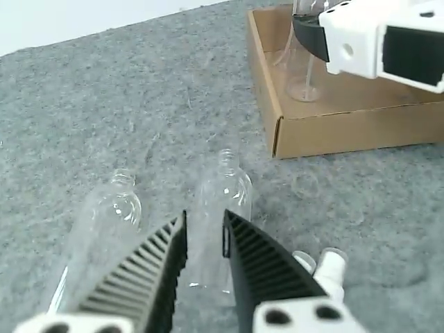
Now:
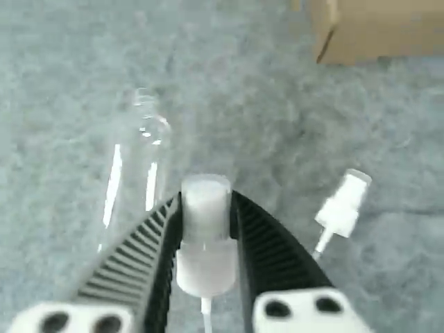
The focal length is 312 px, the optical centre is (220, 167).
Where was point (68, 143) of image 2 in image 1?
[42, 223]
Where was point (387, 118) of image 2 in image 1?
[339, 201]
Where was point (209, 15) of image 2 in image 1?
[187, 125]
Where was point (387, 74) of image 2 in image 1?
[333, 166]
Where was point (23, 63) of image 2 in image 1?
[21, 157]
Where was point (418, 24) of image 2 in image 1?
[349, 123]
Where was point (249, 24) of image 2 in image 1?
[219, 131]
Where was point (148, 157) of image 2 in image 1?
[116, 235]
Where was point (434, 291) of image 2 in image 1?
out of view
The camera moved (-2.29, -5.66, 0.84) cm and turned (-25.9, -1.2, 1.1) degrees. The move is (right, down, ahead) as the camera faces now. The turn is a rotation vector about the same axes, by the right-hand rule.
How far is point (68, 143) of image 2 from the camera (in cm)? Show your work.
Same point in image 1: (42, 223)
Lens distortion: small
Without the rotation = (42, 223) rotated by (25.9, 1.2, -1.1) degrees = (47, 83)
Shift in y = 83 - 143 = -60 px
Pixels from centre = 83 - 167 = -84 px
Depth = (focal length * move down - pixels from centre * move ahead) / shift = (312 * (-5.66) - (-84) * 0.84) / (-60) = (-1765.92 - (-70.56)) / (-60) = -1695.36 / (-60) = 28.3 cm
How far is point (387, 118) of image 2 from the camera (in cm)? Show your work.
Same point in image 1: (339, 201)
Lens distortion: small
Without the rotation = (339, 201) rotated by (25.9, 1.2, -1.1) degrees = (353, 52)
Shift in y = 52 - 118 = -66 px
Pixels from centre = 52 - 167 = -115 px
Depth = (focal length * move down - pixels from centre * move ahead) / shift = (312 * (-5.66) - (-115) * 0.84) / (-66) = (-1765.92 - (-96.6)) / (-66) = -1669.32 / (-66) = 25.3 cm
